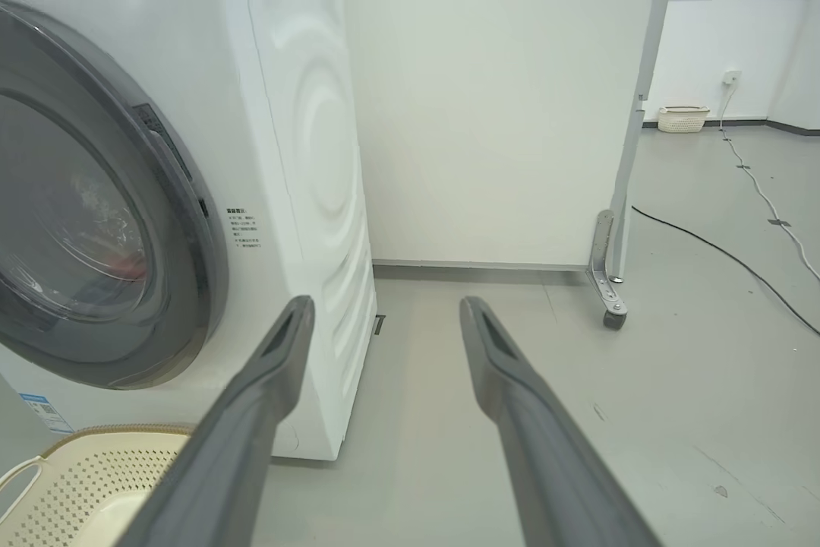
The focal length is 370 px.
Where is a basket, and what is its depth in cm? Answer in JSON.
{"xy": [680, 118], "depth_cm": 233.7}
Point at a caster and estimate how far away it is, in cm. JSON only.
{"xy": [613, 321], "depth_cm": 81.8}
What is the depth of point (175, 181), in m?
0.333
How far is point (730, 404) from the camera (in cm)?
62.5
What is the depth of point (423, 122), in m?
0.825
